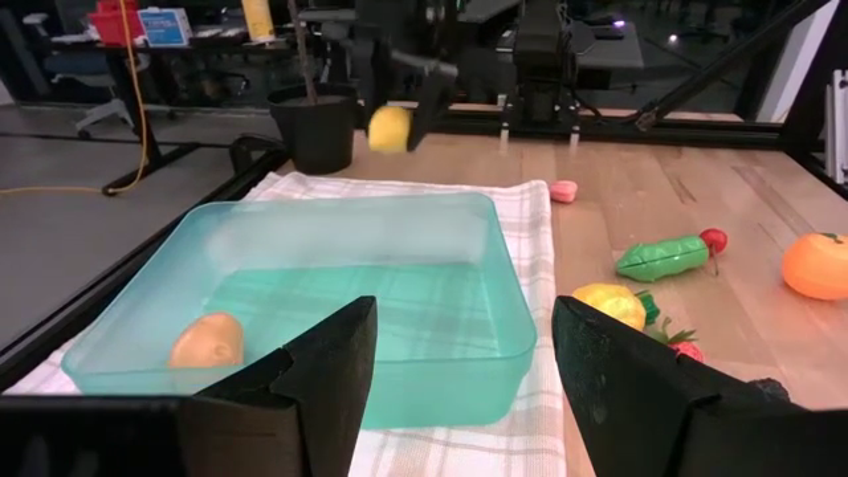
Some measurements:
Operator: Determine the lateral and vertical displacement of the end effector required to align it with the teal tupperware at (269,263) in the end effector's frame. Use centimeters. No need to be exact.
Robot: The in-plane displacement from the gripper axis to the teal tupperware at (269,263) amounts to 16 cm left and 10 cm down.
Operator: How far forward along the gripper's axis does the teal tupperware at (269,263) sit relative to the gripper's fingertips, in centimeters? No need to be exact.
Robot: Ignoring sideways offset, the teal tupperware at (269,263) is ahead of the fingertips along the gripper's axis by 27 cm.
